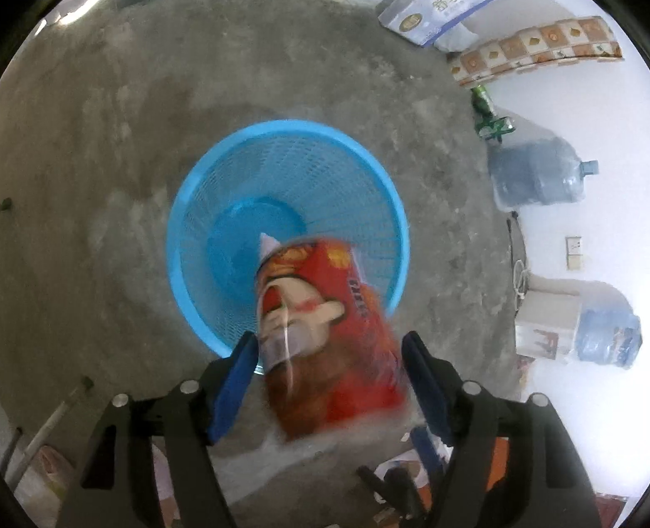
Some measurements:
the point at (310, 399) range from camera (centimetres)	8
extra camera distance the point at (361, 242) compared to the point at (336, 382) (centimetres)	25
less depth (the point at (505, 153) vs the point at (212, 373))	point at (212, 373)
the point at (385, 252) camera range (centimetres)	30
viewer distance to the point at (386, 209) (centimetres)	28
